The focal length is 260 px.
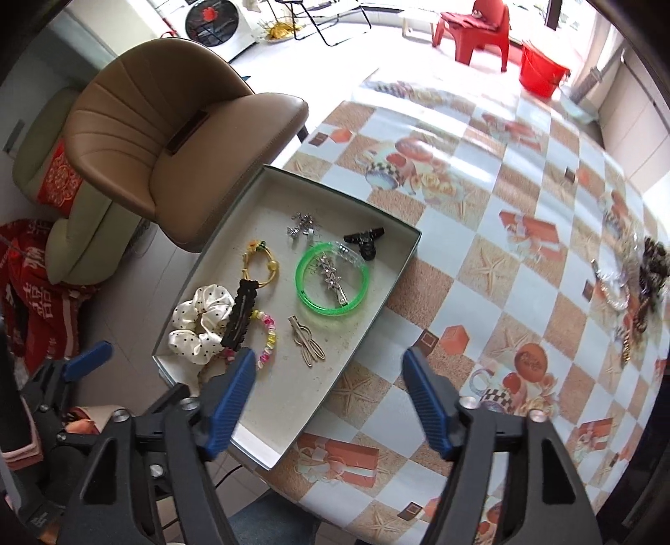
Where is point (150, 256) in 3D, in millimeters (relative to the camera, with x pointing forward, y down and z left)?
(1120, -157, 935)

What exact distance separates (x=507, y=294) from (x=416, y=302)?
0.360ft

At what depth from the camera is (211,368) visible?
0.284 m

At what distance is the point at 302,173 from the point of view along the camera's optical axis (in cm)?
32.4

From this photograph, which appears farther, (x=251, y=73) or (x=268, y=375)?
(x=251, y=73)

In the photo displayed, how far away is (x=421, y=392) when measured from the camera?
0.294ft

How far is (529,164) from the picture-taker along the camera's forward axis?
0.835 feet

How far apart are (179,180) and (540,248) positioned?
767mm

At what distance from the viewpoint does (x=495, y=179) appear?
265 mm

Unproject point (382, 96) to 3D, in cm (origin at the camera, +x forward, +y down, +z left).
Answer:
(32.6, -30.7, -8.8)

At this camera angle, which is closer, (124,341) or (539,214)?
(539,214)

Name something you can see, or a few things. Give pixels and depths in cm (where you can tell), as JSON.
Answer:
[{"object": "checkered tablecloth", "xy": [503, 252], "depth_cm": 24.8}, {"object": "black scalloped hair clip", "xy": [240, 315], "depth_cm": 27.8}, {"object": "white dotted scrunchie", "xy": [200, 323], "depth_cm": 29.0}, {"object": "shallow grey tray", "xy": [398, 266]}, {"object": "green bangle", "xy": [333, 279]}]

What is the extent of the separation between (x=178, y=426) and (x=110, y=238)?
1.378 meters

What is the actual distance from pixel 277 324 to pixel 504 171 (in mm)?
356

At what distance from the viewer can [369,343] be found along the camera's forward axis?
0.263 m

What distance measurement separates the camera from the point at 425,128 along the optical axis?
30.0cm

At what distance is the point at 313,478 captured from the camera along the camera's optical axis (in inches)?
9.38

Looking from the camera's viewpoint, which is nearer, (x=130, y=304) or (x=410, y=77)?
(x=410, y=77)
